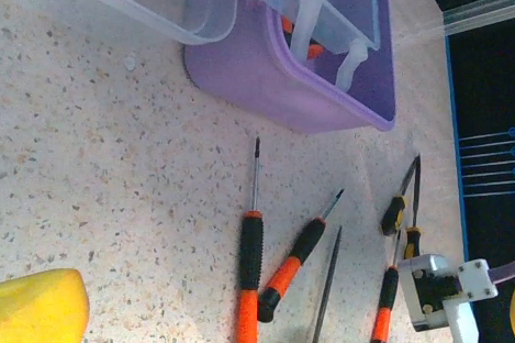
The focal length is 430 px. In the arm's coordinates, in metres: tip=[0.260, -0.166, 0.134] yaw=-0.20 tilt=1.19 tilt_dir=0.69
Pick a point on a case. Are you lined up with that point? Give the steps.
Case: pixel (303, 89)
Spot straight below the gripper: (19, 287)
Offset right in the image ≈ 0.095 m
Offset up in the image ≈ 0.102 m
Image right, in the arm's axes = (cos(yaw), sin(yaw)) = (cos(-0.20), sin(-0.20)) = (0.980, -0.199)
Image up, in the arm's axes = (-sin(yaw), cos(yaw)) = (0.199, 0.980)
Move = offset right × image right + offset up × image up = 0.095 × (0.980, -0.199) + 0.102 × (0.199, 0.980) = (0.113, 0.081) m
New position = tip + move = (0.260, -0.166) + (0.113, 0.081) = (0.373, -0.085) m
Distance to move = √(0.113² + 0.081²) = 0.139 m
Lined up (within 0.02 m)? 0.139 ≥ 0.02, so no
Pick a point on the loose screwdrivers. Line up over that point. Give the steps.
Loose screwdrivers: pixel (246, 292)
Spot straight below the gripper: (19, 287)
Offset right in the image ≈ 0.122 m
Offset up in the image ≈ -0.003 m
Image right, in the arm's axes = (cos(yaw), sin(yaw)) = (cos(-0.20), sin(-0.20)) = (0.980, -0.199)
Image up, in the arm's axes = (-sin(yaw), cos(yaw)) = (0.199, 0.980)
Move = offset right × image right + offset up × image up = 0.122 × (0.980, -0.199) + (-0.003) × (0.199, 0.980) = (0.119, -0.027) m
New position = tip + move = (0.260, -0.166) + (0.119, -0.027) = (0.379, -0.193) m
Distance to move = √(0.119² + (-0.027)²) = 0.122 m
Lined up to begin with (within 0.02 m)? 0.122 ≥ 0.02, so no
